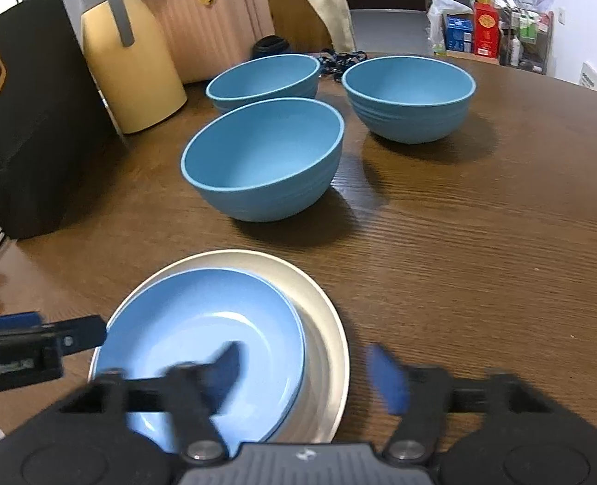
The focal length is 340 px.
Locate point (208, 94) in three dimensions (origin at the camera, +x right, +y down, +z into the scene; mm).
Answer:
(-114, -189, 396)

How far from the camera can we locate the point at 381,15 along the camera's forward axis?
3499 millimetres

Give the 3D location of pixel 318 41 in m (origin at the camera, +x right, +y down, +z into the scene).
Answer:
(0.045, -0.482, 0.717)

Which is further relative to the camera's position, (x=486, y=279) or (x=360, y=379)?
(x=486, y=279)

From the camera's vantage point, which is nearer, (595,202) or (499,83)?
(595,202)

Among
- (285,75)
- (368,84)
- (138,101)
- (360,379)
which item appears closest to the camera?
(360,379)

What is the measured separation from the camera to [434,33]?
176.7cm

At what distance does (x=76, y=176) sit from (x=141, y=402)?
0.532 metres

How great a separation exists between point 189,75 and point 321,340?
1.993ft

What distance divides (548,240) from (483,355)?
13.7cm

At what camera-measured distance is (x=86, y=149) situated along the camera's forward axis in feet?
1.603

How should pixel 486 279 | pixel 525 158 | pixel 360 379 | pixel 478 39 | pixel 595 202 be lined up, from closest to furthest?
1. pixel 360 379
2. pixel 486 279
3. pixel 595 202
4. pixel 525 158
5. pixel 478 39

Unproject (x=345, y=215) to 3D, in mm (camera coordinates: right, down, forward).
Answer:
(43, -26, 313)

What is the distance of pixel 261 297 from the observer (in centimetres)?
23.9

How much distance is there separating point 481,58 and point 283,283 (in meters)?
1.844

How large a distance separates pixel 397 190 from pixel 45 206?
480mm

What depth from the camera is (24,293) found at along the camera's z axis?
34.5 centimetres

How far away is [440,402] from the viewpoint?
6.9 cm

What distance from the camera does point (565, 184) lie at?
0.290 m

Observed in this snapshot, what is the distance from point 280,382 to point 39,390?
0.260 m

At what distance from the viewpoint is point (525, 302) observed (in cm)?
22.0

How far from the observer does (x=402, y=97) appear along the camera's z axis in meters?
0.397

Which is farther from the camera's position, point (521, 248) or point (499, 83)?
point (499, 83)
